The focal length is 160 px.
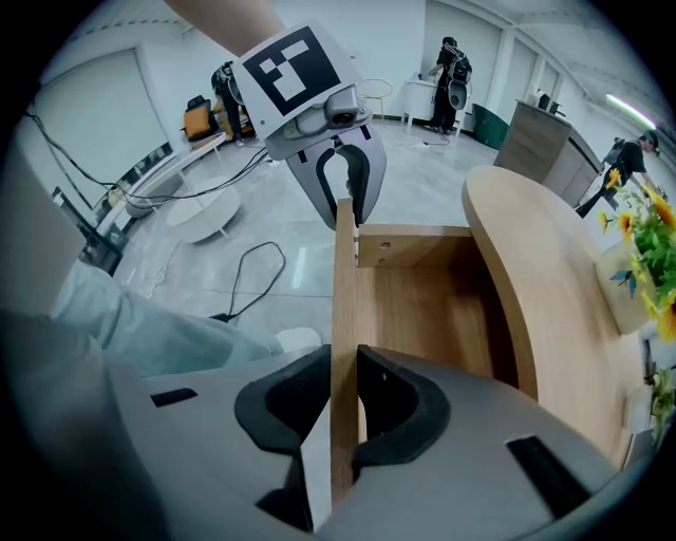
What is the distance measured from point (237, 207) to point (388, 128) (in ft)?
7.946

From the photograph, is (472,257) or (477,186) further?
(472,257)

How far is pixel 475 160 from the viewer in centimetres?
135.7

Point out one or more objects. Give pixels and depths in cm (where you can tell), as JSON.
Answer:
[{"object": "drawer", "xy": [423, 308], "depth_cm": 16.6}, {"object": "thin black cable", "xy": [248, 278]}]

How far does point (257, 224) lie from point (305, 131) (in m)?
0.812

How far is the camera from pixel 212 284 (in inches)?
23.66

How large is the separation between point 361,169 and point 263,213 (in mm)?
846

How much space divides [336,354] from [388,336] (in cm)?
7.7

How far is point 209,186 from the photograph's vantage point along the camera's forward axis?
716mm

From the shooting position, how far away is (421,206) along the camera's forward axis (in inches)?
32.61

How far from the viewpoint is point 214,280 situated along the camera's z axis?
61.2 centimetres

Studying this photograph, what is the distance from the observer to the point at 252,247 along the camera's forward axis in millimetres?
699

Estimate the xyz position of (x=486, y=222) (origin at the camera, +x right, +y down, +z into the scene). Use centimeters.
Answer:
(12.4, -4.2, 11.2)

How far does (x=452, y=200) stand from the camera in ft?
2.856

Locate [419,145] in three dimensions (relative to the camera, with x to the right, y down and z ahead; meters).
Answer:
(0.838, -1.425, 1.453)

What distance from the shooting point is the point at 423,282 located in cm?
18.3

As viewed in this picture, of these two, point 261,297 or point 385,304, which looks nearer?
point 385,304

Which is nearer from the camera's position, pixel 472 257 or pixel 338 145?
pixel 338 145
